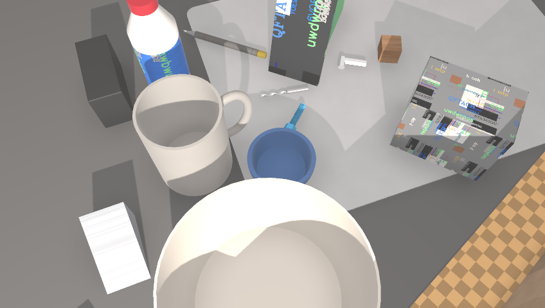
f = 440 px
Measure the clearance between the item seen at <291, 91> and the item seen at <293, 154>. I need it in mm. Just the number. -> 66
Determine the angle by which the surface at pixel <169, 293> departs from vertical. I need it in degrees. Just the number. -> 9
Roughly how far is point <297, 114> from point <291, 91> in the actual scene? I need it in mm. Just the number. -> 38
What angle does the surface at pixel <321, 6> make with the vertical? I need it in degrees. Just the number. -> 17
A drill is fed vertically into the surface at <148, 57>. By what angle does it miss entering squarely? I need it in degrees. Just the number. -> 90
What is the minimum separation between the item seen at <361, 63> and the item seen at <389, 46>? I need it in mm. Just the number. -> 16
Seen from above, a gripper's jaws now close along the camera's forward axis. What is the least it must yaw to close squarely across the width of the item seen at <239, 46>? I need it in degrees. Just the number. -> 21
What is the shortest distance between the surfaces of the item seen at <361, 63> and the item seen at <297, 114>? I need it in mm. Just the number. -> 77
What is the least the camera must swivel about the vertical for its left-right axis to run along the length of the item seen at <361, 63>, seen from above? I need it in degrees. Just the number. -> 10
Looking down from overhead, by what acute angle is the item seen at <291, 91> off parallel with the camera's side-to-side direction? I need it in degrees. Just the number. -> 11
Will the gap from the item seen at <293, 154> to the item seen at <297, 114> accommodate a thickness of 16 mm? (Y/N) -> N.
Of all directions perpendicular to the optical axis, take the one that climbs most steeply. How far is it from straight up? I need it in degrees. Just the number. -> 63
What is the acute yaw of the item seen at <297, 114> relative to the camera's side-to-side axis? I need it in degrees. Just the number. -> 63
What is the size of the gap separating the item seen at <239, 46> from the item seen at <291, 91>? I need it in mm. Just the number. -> 55
